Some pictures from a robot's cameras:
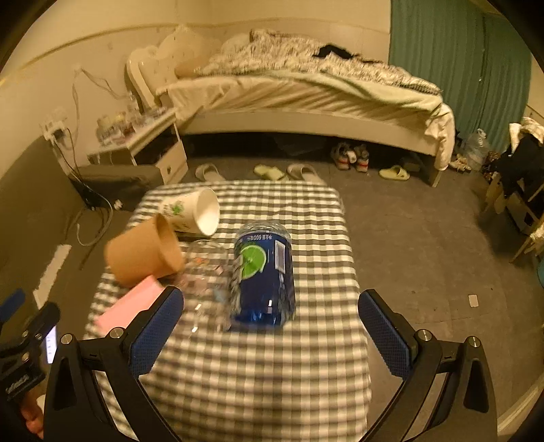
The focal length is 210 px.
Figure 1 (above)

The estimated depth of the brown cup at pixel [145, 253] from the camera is 22 cm.
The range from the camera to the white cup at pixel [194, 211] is 27 cm.
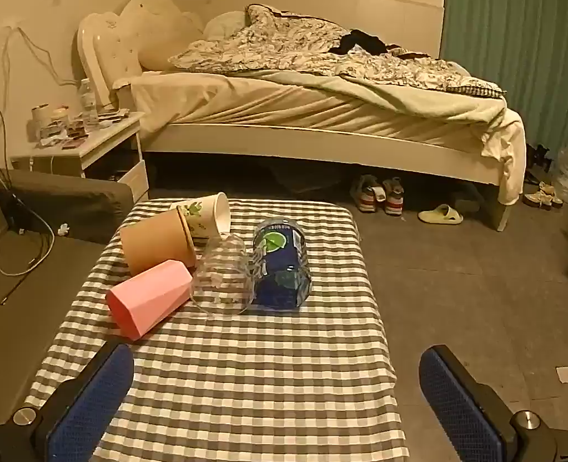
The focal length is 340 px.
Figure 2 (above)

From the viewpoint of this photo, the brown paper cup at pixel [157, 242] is 41 cm away.
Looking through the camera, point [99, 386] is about 8 cm away.
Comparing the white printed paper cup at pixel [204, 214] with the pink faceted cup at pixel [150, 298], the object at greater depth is the white printed paper cup.
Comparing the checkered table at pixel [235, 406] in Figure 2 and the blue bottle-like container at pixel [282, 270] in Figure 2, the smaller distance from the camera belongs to the checkered table.
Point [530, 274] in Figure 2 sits 126 cm from the camera.
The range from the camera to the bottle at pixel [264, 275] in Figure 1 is 20 cm.
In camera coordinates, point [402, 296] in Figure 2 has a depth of 115 cm.
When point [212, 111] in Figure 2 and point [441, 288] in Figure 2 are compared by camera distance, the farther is point [212, 111] in Figure 2.
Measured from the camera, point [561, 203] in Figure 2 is 181 cm away.
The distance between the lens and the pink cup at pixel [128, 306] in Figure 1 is 18 cm.
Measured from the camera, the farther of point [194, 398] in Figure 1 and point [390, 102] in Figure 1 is point [390, 102] in Figure 1.
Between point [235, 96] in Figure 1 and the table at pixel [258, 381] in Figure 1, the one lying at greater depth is point [235, 96] in Figure 1.
